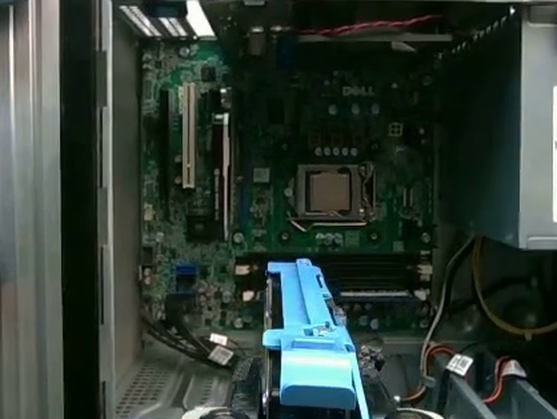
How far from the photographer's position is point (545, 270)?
0.459 metres

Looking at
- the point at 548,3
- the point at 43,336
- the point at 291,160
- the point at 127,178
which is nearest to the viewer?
the point at 548,3

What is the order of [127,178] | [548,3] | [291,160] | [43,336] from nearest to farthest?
[548,3] < [127,178] < [291,160] < [43,336]

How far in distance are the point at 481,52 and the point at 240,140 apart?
19.7cm

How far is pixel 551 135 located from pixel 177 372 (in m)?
0.308

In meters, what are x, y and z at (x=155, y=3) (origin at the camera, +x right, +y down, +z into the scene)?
(-0.069, -0.116, 0.288)

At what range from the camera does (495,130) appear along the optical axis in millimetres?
335

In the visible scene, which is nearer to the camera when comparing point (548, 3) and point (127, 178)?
point (548, 3)

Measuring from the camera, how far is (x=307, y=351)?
14.0 cm

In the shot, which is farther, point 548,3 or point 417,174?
point 417,174

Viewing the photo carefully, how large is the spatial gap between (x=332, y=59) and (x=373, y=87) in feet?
0.154

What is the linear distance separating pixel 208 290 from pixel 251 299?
38 millimetres

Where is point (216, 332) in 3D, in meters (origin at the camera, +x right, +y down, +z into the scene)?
(-0.052, 0.103, 0.448)

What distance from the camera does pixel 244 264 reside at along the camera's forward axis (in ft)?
1.423

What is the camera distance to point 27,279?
0.463 m

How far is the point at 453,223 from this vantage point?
423mm

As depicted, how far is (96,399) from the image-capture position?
0.296 meters

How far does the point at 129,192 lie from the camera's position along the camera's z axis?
421mm

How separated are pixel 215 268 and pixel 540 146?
0.265 metres

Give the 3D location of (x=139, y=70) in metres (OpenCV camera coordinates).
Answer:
(-0.117, -0.117, 0.435)

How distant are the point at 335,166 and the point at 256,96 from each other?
0.286ft

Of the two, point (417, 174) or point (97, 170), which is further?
point (417, 174)

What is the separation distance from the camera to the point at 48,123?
0.450 m
